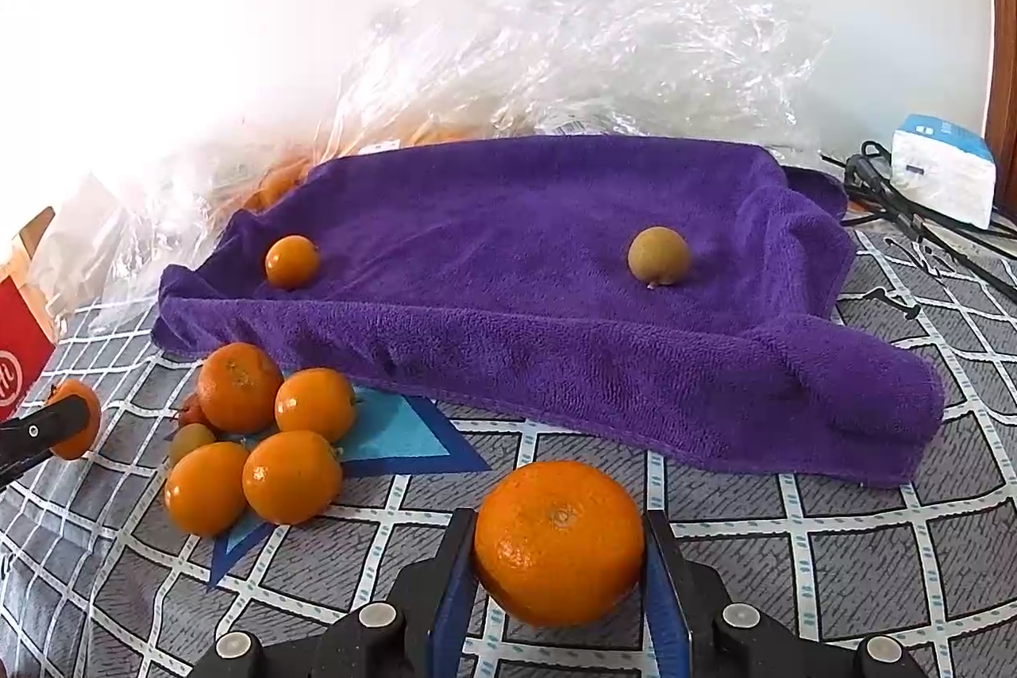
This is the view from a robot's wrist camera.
Prompt: Return the name of the smaller real object: the small orange fruit at pixel x=560, y=540 or the yellowish fruit at pixel x=657, y=253.
Response: the yellowish fruit

Prompt: Judging by the photo, is the yellowish fruit at pixel x=657, y=253 more to the left or more to the right than the purple towel at pixel x=476, y=275?
Response: right

Prompt: Camera directions only: what left/right, up/down and forward/back move takes the small orange fruit at pixel x=560, y=540 to the yellowish fruit at pixel x=657, y=253?
Response: right: 4.2 centimeters / up: 9.2 centimeters / forward: 10.4 centimeters

Prompt: in the photo, does the purple towel at pixel x=476, y=275 have to go down or up to get to the small orange fruit at pixel x=560, y=540?
Response: down

Prompt: Camera-relative depth: does the small orange fruit at pixel x=560, y=540 move closer or farther to get to the purple towel at pixel x=476, y=275?
Response: farther

